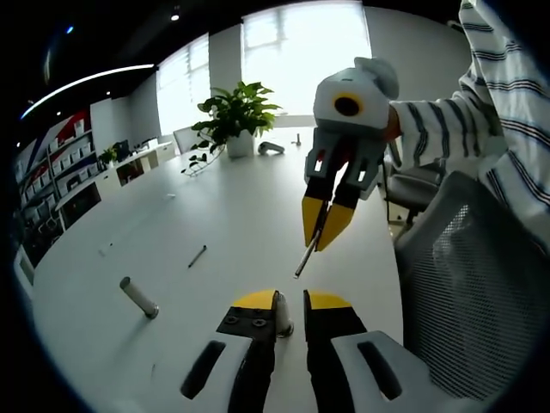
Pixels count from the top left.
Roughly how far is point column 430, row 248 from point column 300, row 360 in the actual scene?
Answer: 22.5 cm.
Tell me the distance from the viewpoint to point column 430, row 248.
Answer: 20.0 cm.
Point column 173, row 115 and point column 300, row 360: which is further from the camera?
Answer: Point column 173, row 115.
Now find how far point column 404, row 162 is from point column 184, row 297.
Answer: 37.3 cm.
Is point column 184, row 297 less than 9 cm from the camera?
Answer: Nope.
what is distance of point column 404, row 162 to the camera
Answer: 23.0 cm.
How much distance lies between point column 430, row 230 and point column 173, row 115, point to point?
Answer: 408.2 cm.
